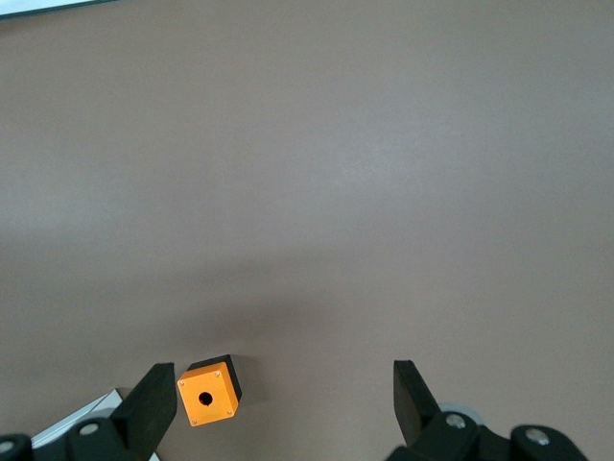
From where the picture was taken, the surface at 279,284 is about 0.618 meters away.
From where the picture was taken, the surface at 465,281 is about 0.608 meters away.
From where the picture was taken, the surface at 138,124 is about 0.606 meters away.
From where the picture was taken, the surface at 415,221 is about 0.603 meters away.
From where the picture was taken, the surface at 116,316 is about 0.630 meters away.
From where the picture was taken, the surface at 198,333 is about 0.628 meters away.
